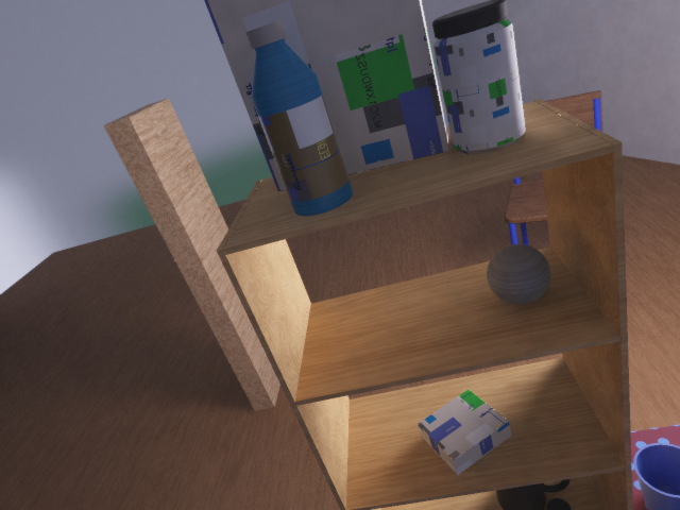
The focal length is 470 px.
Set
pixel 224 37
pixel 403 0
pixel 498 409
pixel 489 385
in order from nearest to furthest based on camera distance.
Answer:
pixel 403 0
pixel 224 37
pixel 498 409
pixel 489 385

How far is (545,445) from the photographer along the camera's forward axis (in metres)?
0.58

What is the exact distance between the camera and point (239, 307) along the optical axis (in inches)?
82.28

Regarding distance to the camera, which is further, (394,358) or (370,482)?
(370,482)

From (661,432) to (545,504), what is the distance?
0.23 metres

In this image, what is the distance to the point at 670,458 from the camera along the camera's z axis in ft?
2.17

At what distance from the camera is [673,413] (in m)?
1.60

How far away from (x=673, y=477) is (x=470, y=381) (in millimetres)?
308

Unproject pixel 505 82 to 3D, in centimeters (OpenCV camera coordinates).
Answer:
(13.9, -14.5, 39.5)

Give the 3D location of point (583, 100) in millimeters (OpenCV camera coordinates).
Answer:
(1110, -703, 2138)

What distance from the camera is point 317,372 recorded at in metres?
0.53

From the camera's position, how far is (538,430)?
1.967ft

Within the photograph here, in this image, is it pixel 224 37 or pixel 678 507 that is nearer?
pixel 224 37

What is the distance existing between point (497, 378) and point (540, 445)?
125mm

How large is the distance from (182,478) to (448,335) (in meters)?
1.89

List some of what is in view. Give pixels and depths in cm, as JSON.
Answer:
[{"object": "jar", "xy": [479, 77], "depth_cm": 39.0}, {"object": "bottle", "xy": [296, 124], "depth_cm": 38.4}, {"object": "ball", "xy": [519, 274], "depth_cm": 48.9}, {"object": "box", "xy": [464, 430], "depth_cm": 59.9}]

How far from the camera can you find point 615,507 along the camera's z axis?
611mm

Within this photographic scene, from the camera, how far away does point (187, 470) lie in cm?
203.5
